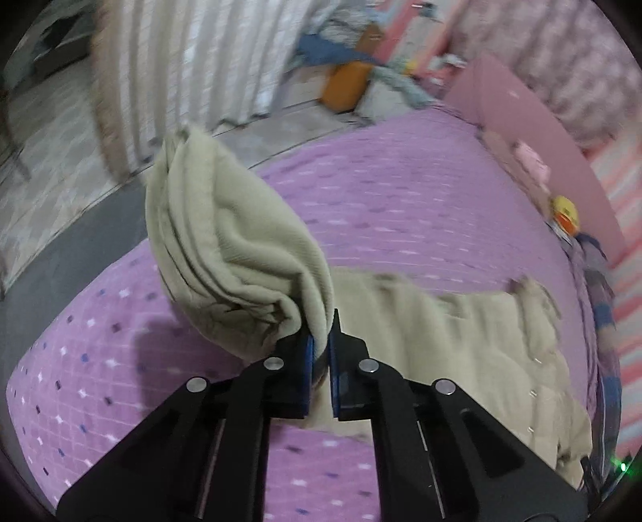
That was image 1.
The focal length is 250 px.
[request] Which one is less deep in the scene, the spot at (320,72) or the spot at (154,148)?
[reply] The spot at (154,148)
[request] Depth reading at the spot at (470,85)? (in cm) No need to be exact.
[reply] 104 cm
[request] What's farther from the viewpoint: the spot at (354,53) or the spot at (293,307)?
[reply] The spot at (354,53)
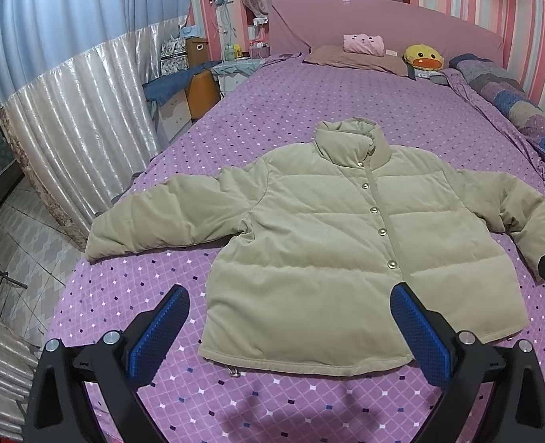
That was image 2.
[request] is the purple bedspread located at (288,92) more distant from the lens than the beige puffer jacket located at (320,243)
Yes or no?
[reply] Yes
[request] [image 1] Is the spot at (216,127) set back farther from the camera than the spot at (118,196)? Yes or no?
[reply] Yes
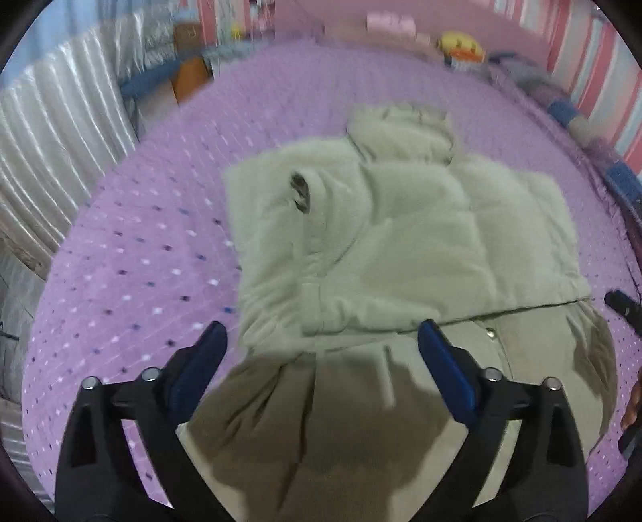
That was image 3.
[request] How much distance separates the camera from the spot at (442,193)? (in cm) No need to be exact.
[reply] 23 cm
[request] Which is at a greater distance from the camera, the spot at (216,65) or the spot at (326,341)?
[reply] The spot at (216,65)
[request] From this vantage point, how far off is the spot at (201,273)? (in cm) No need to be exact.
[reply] 27 cm
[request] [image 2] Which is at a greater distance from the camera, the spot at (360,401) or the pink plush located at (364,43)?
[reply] The pink plush located at (364,43)
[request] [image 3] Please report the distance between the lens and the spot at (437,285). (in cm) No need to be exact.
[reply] 20 cm
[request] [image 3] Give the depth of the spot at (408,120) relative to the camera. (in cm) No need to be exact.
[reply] 37 cm
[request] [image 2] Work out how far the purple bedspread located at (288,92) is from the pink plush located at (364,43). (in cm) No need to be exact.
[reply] 90 cm
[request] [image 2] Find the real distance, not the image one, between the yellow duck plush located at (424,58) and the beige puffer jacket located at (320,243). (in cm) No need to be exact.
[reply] 168 cm
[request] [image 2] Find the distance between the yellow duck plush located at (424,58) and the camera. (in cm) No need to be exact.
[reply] 117 cm
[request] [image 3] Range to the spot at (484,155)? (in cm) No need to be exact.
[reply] 42 cm
